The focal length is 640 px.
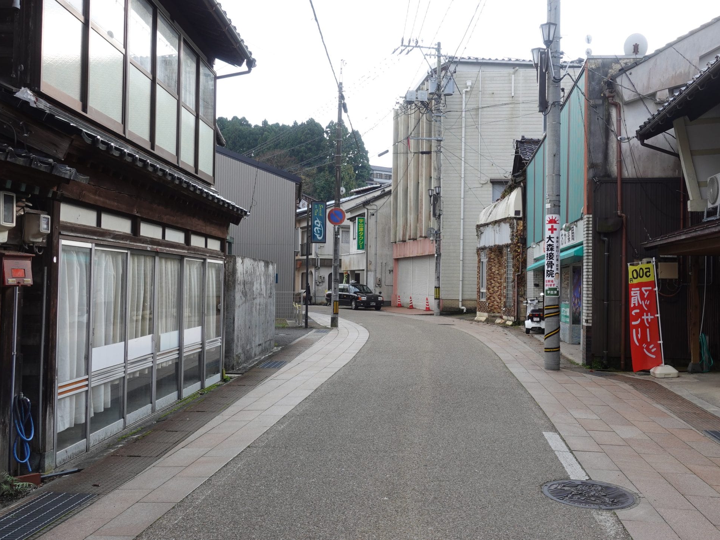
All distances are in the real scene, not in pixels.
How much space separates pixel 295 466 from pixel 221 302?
6402 mm

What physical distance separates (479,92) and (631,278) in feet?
75.3

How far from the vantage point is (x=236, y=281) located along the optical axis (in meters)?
13.4

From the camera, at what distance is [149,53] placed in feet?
31.8

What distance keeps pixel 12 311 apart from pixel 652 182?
1242 centimetres

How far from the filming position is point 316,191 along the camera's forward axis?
5601cm

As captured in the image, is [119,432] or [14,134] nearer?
[14,134]

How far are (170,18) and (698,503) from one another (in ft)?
32.8

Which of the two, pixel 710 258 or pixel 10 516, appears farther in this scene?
pixel 710 258

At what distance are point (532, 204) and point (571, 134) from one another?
6.11 meters

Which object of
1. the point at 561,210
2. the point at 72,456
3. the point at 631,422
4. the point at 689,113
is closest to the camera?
the point at 72,456

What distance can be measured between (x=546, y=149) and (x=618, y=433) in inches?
324

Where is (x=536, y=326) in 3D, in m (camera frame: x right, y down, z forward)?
(5.87, 1.86, 20.92)

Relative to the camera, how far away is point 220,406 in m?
10.1

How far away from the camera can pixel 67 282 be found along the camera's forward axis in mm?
6948

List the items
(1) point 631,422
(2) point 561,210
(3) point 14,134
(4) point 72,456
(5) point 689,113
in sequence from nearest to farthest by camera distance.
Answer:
(3) point 14,134 → (4) point 72,456 → (1) point 631,422 → (5) point 689,113 → (2) point 561,210

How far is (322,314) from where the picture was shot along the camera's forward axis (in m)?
32.7

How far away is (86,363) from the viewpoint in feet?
24.1

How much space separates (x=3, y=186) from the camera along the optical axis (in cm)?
579

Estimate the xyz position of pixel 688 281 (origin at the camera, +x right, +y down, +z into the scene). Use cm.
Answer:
(692, 25, 1312)

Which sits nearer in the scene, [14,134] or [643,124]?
[14,134]

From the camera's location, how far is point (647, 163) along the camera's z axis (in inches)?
543

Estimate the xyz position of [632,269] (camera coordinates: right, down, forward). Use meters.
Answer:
(5.60, -0.02, 12.84)
